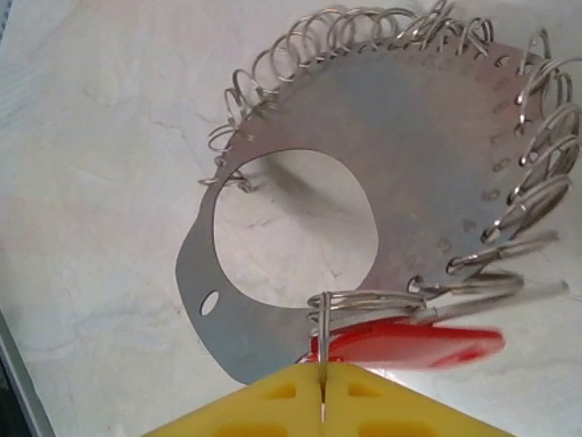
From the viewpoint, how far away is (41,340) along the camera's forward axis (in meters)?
0.400

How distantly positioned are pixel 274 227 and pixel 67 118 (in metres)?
0.252

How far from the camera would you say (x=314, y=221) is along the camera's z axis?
22.2cm

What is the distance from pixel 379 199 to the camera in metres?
0.199

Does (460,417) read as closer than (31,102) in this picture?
Yes

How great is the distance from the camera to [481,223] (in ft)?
0.553

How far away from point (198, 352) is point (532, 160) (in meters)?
0.184

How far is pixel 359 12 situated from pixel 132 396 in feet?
0.793

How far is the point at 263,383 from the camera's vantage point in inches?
3.29

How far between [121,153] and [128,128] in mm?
17

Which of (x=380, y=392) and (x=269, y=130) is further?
(x=269, y=130)

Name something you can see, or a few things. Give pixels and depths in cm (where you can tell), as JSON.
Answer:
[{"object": "keyring", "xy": [427, 141]}, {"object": "keys", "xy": [413, 344]}, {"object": "marble-look table", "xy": [161, 8], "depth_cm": 32.7}]

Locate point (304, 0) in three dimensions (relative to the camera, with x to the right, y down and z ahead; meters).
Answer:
(0.007, -0.101, 0.238)

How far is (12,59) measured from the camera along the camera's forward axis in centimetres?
51.6

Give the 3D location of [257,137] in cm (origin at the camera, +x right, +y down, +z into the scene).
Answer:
(-1.6, -3.8, 24.2)

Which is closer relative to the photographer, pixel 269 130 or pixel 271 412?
pixel 271 412

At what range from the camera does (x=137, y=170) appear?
12.89 inches

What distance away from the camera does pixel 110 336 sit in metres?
0.331
